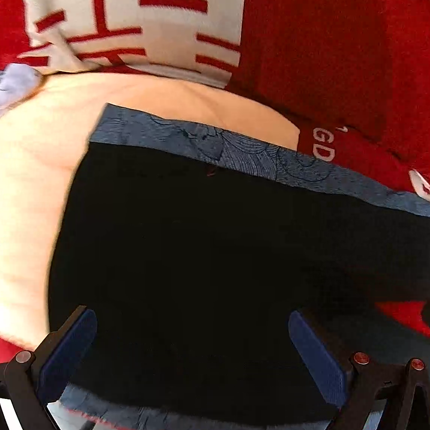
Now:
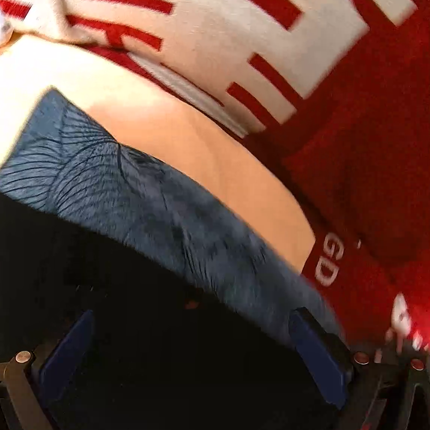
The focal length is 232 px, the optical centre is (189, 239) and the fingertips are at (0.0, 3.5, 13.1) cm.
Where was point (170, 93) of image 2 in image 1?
[165, 77]
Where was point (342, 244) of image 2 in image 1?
[330, 133]
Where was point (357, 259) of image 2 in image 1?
[348, 138]
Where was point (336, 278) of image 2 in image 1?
[335, 155]
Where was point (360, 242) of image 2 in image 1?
[345, 128]
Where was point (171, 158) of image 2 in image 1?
[190, 117]
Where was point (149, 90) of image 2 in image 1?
[152, 80]
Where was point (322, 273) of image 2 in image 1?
[321, 154]
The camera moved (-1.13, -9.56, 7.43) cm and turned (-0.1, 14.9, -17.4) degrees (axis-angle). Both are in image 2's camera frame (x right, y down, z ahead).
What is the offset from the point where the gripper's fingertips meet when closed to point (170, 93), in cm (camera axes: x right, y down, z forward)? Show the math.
Same point in image 1: (165, 77)
Lens distortion: too large to triangulate
Depth ≈ 16.1 cm
Right of the camera ≈ -1.6 cm
Down from the camera ≈ -11.9 cm
From the fingertips = (right, down, depth) - fingertips = (-1.6, -11.9, 16.1) - (0.0, 3.5, 13.1) = (-1.6, -15.4, 3.0) cm
Between the fingers? no
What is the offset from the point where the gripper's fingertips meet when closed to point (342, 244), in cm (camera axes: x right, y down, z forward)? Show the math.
Same point in image 1: (330, 133)
Lens distortion: too large to triangulate
Depth ≈ 20.3 cm
Right of the camera ≈ 15.9 cm
Down from the camera ≈ 0.5 cm
From the fingertips = (right, down, depth) - fingertips = (15.9, 0.5, 20.3) - (0.0, 3.5, 13.1) = (15.9, -3.0, 7.2) cm
Between the fingers? no
